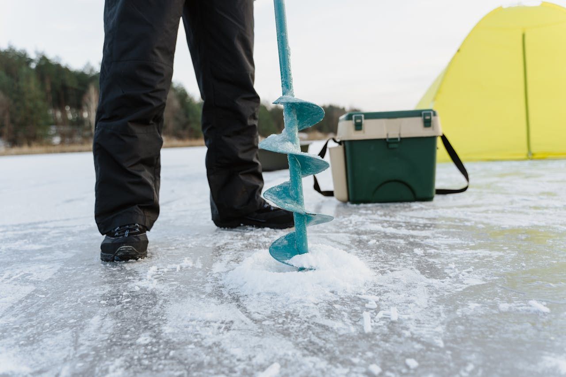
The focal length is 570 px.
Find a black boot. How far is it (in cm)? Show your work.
Position in the image: (263, 219)
Endpoints: (214, 223), (292, 216)
Size in the image = √((292 - 214)² + (223 - 216)²) = 78 px
Physical size ≈ 23.3 cm
Distance from the camera = focal length × physical size / size in the image = 570 × 23.3 / 78 = 170.3 cm
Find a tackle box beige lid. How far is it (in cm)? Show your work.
Position in the image: (389, 124)
Endpoints: (338, 127), (439, 123)
Size in the image = √((439 - 338)² + (127 - 123)²) = 101 px
Physical size ≈ 35.9 cm
Distance from the camera = focal length × physical size / size in the image = 570 × 35.9 / 101 = 202.6 cm
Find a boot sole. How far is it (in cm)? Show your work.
Position in the image: (124, 252)
Endpoints: (100, 254), (147, 250)
Size in the image = √((147 - 100)² + (254 - 250)²) = 47 px
Physical size ≈ 11.5 cm
Distance from the camera = focal length × physical size / size in the image = 570 × 11.5 / 47 = 139.5 cm
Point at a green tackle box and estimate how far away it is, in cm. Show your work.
Position in the image: (385, 157)
Endpoints: (332, 173), (441, 134)
Size in the image = √((441 - 332)² + (173 - 134)²) = 116 px
Physical size ≈ 41.5 cm
Distance from the camera = focal length × physical size / size in the image = 570 × 41.5 / 116 = 203.9 cm
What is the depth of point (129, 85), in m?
1.411
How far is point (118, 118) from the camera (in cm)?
142.9
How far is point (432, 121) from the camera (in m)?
2.046
